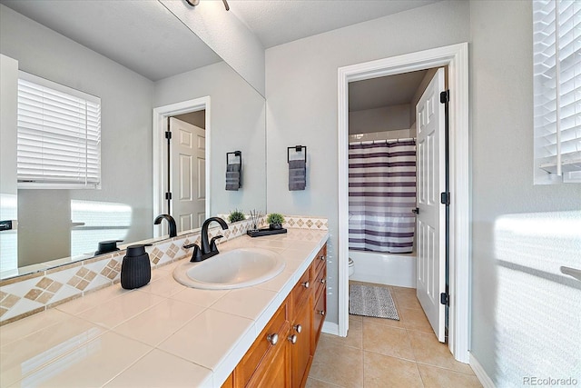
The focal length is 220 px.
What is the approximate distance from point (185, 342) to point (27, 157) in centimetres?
67

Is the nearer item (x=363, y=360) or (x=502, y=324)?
(x=502, y=324)

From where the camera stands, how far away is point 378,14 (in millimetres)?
1577

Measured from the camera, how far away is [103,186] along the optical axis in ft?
2.68

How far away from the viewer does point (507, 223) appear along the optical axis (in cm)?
111

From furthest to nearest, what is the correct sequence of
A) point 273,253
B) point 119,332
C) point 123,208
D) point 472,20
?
point 472,20 → point 273,253 → point 123,208 → point 119,332

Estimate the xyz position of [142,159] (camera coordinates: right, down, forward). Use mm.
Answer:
(-647, -151, 968)

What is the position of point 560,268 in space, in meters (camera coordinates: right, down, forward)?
(0.97, 0.27, 0.79)

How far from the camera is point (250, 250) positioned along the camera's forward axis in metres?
1.23

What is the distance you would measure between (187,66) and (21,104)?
77 cm

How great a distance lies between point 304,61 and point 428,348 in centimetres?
237

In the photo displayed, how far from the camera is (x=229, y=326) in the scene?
55 centimetres

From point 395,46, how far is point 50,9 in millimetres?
1807

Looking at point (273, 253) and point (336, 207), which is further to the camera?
point (336, 207)

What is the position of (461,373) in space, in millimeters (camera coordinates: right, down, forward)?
(1062, 1115, 1369)

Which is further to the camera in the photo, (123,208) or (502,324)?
(502,324)

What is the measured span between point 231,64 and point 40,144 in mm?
1216

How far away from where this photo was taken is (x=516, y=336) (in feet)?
3.41

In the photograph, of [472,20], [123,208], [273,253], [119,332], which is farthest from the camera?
[472,20]

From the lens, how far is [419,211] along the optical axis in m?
2.18

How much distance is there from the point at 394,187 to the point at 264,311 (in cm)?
273

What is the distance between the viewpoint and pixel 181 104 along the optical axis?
116cm

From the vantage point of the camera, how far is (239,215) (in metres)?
1.66
